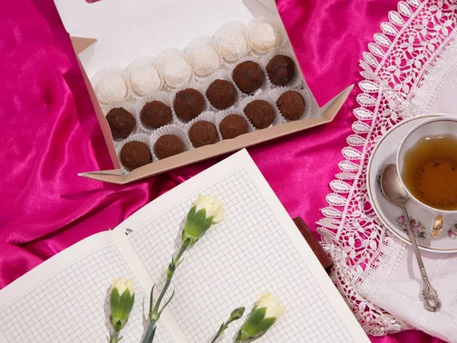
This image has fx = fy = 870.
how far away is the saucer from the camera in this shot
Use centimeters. 77.8 cm
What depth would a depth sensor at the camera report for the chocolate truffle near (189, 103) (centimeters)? 84.3 cm
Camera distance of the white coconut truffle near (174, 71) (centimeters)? 84.4 cm
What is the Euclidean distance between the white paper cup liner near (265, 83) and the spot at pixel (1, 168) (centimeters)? 27.1 cm
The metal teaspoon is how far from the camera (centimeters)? 77.2 cm
